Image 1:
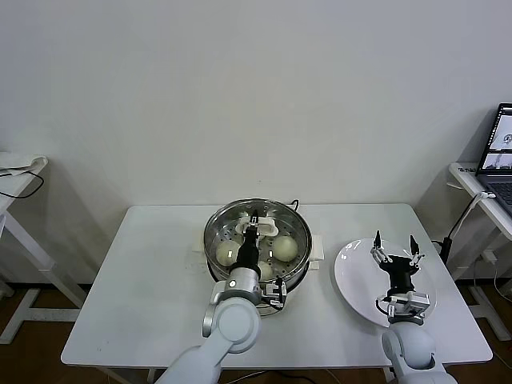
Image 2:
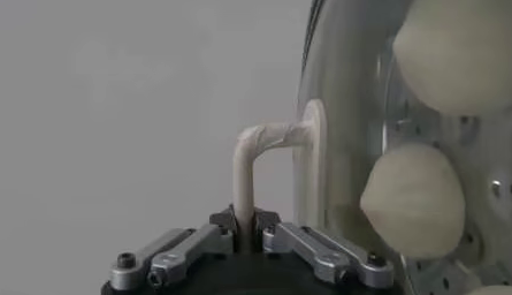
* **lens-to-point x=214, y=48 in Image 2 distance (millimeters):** 558
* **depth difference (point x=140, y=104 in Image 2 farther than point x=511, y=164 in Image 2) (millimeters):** 319
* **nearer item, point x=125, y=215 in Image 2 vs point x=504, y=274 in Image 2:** point x=504, y=274 in Image 2
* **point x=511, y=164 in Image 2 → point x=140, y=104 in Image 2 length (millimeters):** 444
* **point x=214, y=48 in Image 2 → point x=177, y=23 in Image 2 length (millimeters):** 67
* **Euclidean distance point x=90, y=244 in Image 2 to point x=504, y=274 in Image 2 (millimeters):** 486
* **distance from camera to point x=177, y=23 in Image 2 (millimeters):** 553
